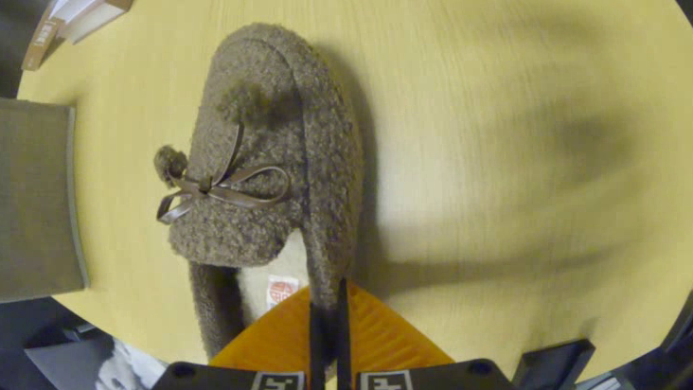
What is the true 3D distance from point (415, 55) to the table at (480, 56) in cm? Leave out the unit.
4.2
Estimate how far from the lens the table at (480, 56) is. Measure in cm. Leave out the unit.
16.3
How far off is point (338, 185) from whoever took this picture in cm? Leave out the unit.
13.5
Depth estimate for point (78, 237), please. Measure in cm. Leave out the unit.
29.1
